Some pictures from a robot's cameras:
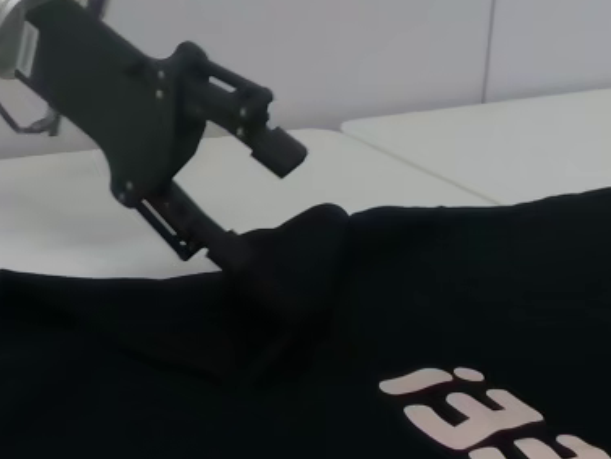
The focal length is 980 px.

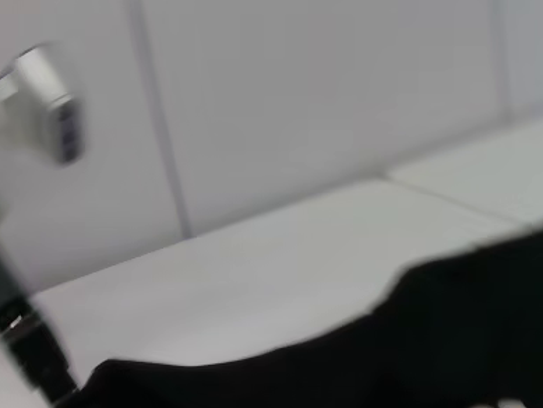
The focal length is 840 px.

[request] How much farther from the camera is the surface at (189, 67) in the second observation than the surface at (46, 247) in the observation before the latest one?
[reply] 8.1 inches
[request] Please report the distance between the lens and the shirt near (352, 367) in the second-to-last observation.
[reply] Approx. 18.7 inches
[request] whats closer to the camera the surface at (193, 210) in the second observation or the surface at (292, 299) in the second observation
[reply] The surface at (292, 299) in the second observation
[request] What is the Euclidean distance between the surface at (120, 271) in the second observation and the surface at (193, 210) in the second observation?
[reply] Approx. 4.1 inches
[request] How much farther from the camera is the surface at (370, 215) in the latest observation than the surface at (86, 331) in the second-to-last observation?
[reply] 11.3 inches
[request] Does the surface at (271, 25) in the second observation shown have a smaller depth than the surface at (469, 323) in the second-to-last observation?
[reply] No
